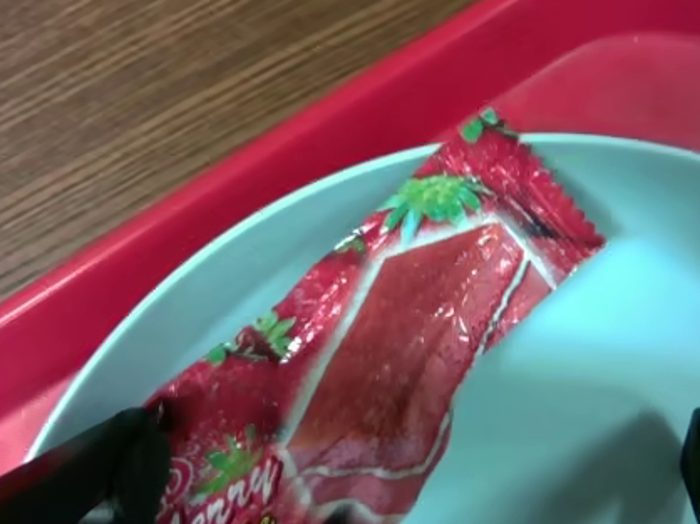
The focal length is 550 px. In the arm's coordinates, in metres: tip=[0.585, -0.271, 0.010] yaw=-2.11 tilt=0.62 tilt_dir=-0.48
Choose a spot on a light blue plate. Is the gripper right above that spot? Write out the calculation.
Light blue plate: at (692, 344)
Going straight down, the gripper lands at: (418, 436)
Offset right in the picture ≈ 0.049 m
Offset up in the picture ≈ 0.017 m
Picture right, in the arm's axes = (cos(yaw), sin(yaw)) = (cos(-2.11), sin(-2.11)) = (-0.513, -0.858)
Picture up, in the arm's axes = (-sin(yaw), cos(yaw)) = (0.858, -0.513)
Move = offset right × picture right + offset up × picture up = 0.049 × (-0.513, -0.858) + 0.017 × (0.858, -0.513) = (-0.011, -0.051) m
New position = tip + move = (0.585, -0.271) + (-0.011, -0.051) = (0.574, -0.322) m
Distance to move = √((-0.011)² + (-0.051)²) = 0.052 m
Lined up (within 0.02 m)? 0.052 ≥ 0.02, so no
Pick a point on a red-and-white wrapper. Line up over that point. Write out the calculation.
Red-and-white wrapper: at (389, 344)
Going straight down, the gripper lands at: (418, 436)
Offset right in the picture ≈ -0.005 m
Offset up in the picture ≈ 0.017 m
Picture right, in the arm's axes = (cos(yaw), sin(yaw)) = (cos(-2.11), sin(-2.11)) = (-0.513, -0.858)
Picture up, in the arm's axes = (-sin(yaw), cos(yaw)) = (0.858, -0.513)
Move = offset right × picture right + offset up × picture up = -0.005 × (-0.513, -0.858) + 0.017 × (0.858, -0.513) = (0.017, -0.004) m
New position = tip + move = (0.585, -0.271) + (0.017, -0.004) = (0.602, -0.275) m
Distance to move = √(0.017² + (-0.004)²) = 0.017 m
Lined up before the move (within 0.02 m)? 0.017 < 0.02, so yes
